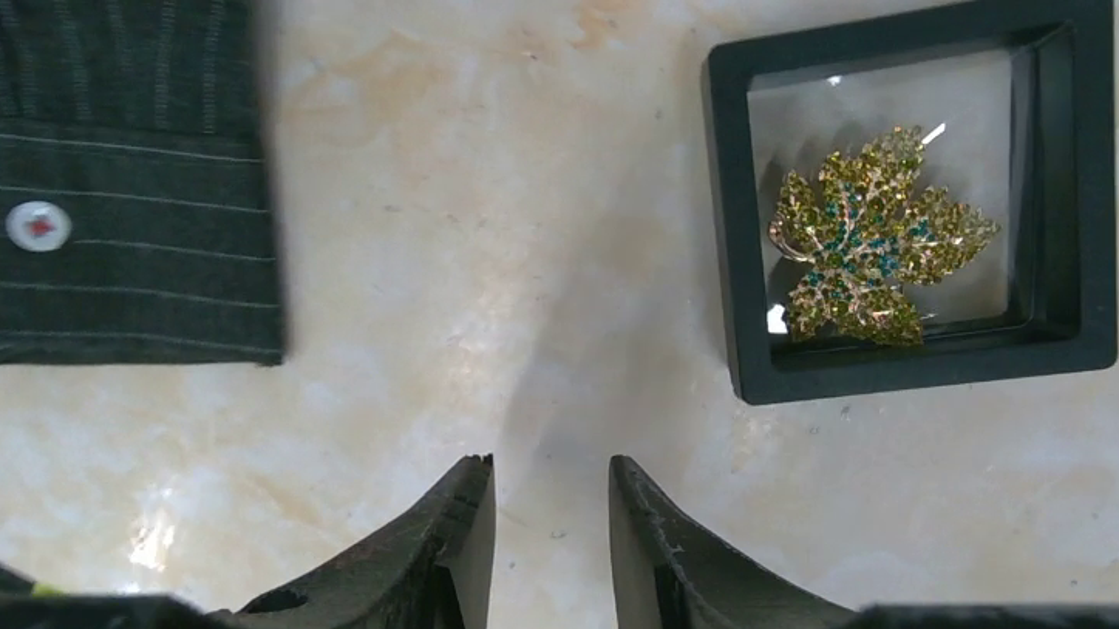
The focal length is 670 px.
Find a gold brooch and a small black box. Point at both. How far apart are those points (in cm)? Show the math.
Gold brooch: at (880, 240), depth ≈ 13.5 cm
Small black box: at (1034, 331), depth ≈ 13.5 cm
Gap across the image ≈ 3.7 cm
Depth gap = 13.5 − 13.5 = 0.0 cm
Total distance = √(gap across the image² + depth gap²) = √(3.7² + 0.0²) = 3.7 cm
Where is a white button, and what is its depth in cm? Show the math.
Pixel: (37, 224)
Edge pixels: (38, 201), (38, 251)
Apparent span = 251 − 201 = 50 px
True span ≈ 1.1 cm
Distance from the camera = focal length × true span / apparent span = 670 × 1.1 / 50 = 14.7 cm
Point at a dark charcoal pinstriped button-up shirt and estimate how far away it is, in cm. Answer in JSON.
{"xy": [84, 108], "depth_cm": 14.9}
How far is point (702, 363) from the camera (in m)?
0.160
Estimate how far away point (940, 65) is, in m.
0.137
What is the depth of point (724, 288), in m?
0.145
